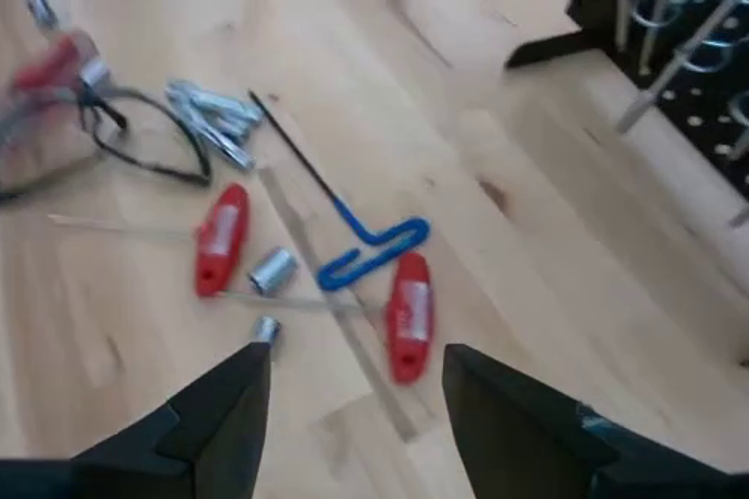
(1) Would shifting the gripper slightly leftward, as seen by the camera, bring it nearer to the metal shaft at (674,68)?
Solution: No.
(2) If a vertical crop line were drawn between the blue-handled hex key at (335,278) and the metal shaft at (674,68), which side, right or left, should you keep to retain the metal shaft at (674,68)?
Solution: Right.
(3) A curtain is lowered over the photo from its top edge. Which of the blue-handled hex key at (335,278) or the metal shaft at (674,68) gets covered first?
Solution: The metal shaft.
